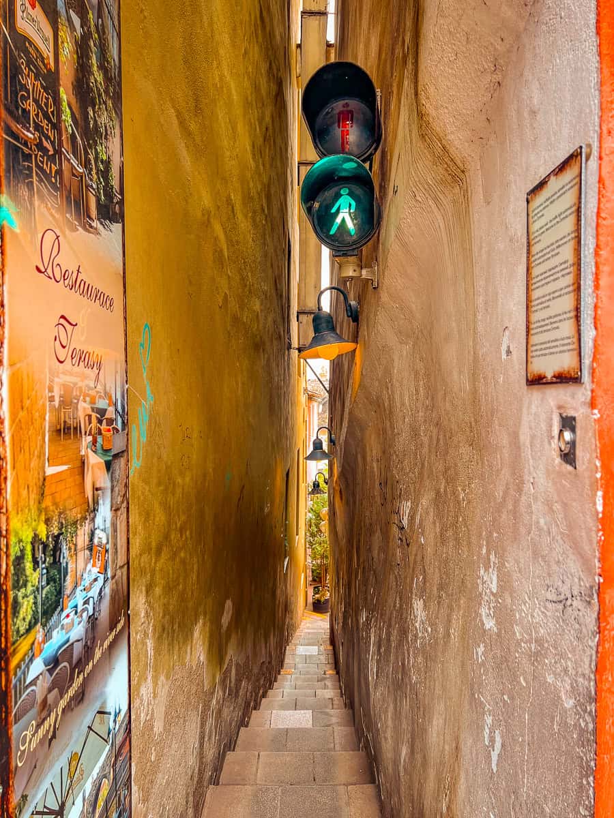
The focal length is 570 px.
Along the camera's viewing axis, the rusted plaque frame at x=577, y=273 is 95.1cm out.
